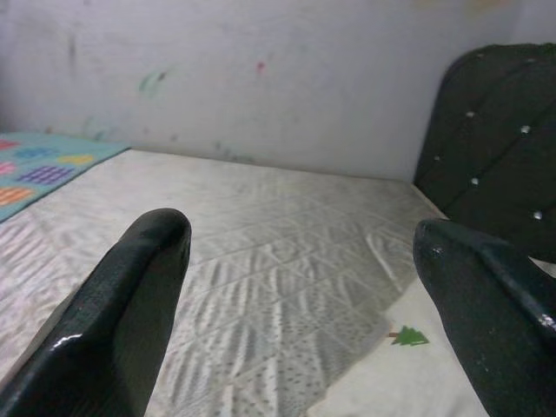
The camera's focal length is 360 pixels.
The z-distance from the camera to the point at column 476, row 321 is 7.4 centimetres.
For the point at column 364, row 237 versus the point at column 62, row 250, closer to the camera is the point at column 62, row 250.
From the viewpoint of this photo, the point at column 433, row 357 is 43.0 centimetres away.
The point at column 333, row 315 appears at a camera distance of 68.9 centimetres.
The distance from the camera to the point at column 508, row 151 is 94.5 centimetres.
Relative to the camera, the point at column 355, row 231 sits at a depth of 103.7 centimetres.
